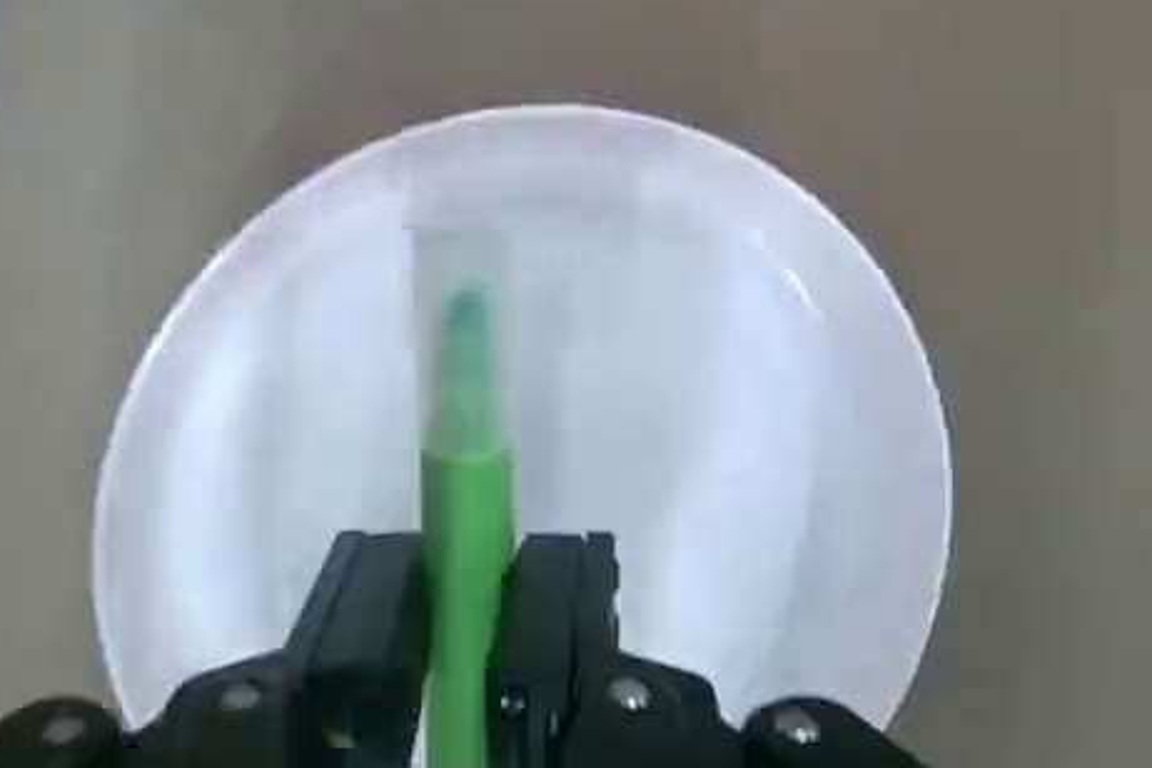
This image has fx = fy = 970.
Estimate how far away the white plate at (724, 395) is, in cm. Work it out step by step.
True span ≈ 17.6 cm
Edge pixels: (121, 414), (941, 417)
Apparent span = √((941 − 121)² + (417 − 414)²) = 820 px
Depth = focal length × true span / apparent span = 970 × 17.6 / 820 = 20.8 cm
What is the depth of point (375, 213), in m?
0.198
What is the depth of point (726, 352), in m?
0.214
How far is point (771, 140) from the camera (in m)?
0.223
